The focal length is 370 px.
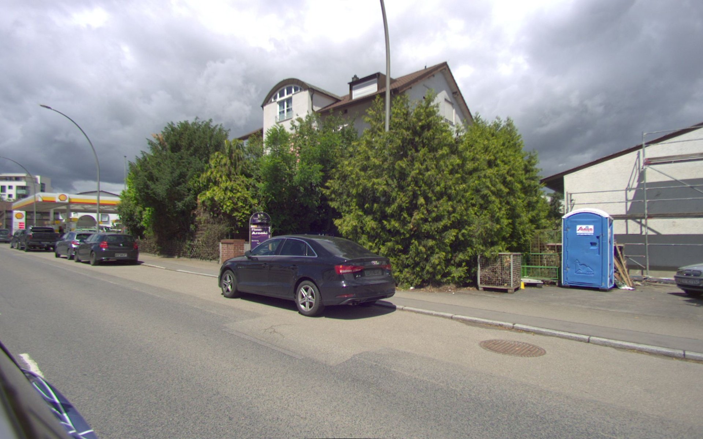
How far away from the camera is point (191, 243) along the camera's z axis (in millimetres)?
17943

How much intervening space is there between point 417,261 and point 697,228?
38.7 ft

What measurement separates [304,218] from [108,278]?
8500 mm

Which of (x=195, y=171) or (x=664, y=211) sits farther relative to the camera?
(x=195, y=171)

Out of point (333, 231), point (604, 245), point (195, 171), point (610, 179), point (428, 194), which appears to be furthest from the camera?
point (333, 231)

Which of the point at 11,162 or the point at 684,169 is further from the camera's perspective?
the point at 11,162

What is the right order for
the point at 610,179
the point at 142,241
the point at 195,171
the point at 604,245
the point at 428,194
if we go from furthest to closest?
the point at 142,241
the point at 195,171
the point at 610,179
the point at 604,245
the point at 428,194

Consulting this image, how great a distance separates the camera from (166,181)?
17.3 m

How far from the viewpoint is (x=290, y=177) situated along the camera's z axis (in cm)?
1726

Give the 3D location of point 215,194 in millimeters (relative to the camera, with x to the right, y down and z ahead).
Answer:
(-5918, -1066, 16490)

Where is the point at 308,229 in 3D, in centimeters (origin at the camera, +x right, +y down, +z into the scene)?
(-193, 55, 1854)

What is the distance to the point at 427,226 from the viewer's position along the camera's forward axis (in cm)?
906

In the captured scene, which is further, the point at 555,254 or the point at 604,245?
the point at 555,254

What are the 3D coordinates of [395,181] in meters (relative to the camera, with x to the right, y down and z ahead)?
(1.27, -0.93, 9.43)

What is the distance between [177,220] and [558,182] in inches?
745

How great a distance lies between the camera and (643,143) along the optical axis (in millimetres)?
14359

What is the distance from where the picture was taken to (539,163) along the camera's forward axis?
13.1 meters

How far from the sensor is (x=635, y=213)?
1442 centimetres

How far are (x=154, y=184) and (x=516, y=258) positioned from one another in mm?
17104

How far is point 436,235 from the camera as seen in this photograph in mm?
8994

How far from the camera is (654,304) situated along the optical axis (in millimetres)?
7821

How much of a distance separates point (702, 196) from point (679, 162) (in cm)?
139

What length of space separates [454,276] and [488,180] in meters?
3.34
